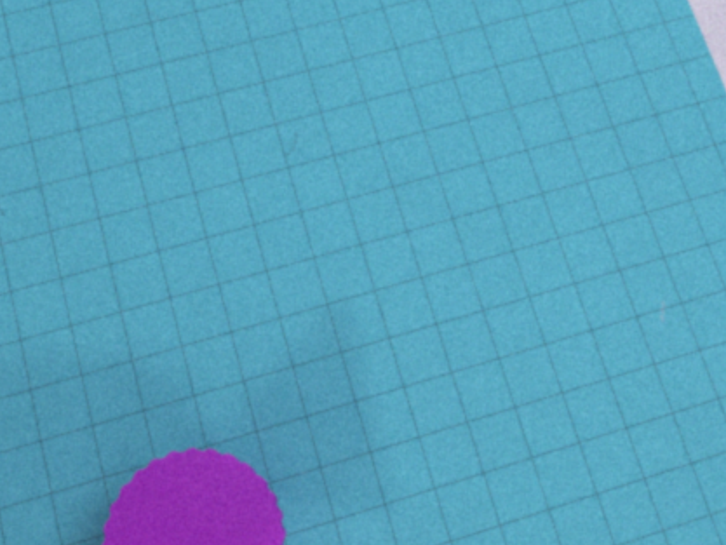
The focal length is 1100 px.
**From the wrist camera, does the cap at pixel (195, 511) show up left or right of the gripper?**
Left.

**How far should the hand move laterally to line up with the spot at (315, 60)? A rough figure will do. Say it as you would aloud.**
Left one centimetre.

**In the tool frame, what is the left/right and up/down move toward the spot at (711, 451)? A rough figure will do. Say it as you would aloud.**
Right eight centimetres, then down nine centimetres.

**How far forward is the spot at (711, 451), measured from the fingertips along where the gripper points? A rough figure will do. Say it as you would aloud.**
Eight centimetres.

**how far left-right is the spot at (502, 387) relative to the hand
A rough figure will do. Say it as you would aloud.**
Right three centimetres.

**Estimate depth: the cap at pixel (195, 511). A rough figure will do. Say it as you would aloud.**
Twenty-two centimetres.

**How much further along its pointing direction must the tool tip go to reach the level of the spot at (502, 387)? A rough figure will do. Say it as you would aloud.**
Nine centimetres.

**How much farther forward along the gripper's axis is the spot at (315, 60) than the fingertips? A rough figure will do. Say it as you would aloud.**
Fifteen centimetres.

